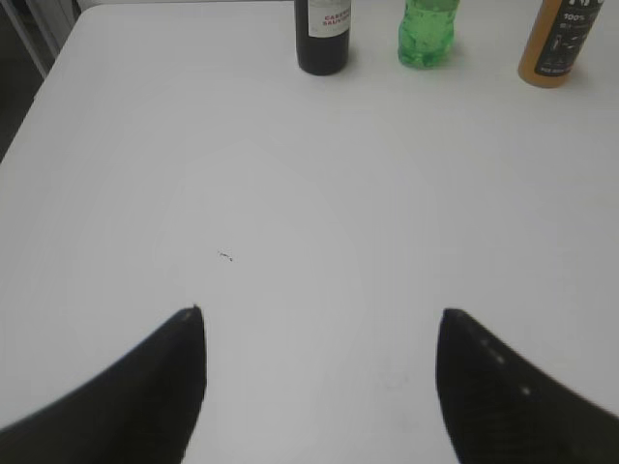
more remote of the surface at (x=405, y=420) and the surface at (x=347, y=97): surface at (x=347, y=97)
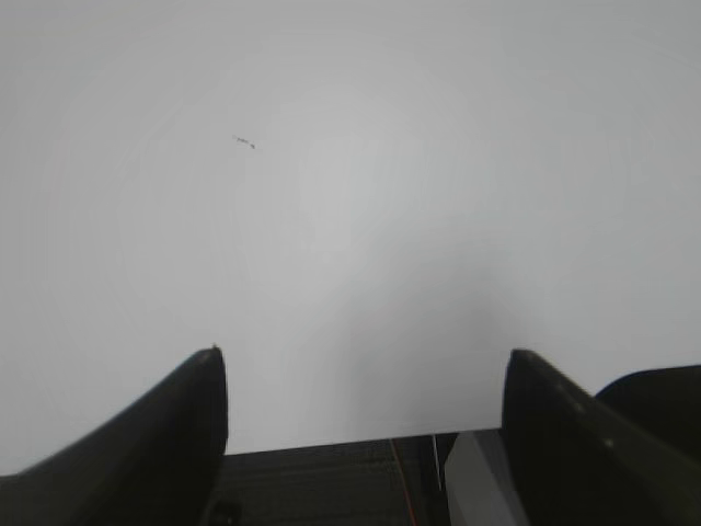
more remote of the surface at (x=402, y=407) and the surface at (x=358, y=479): surface at (x=358, y=479)
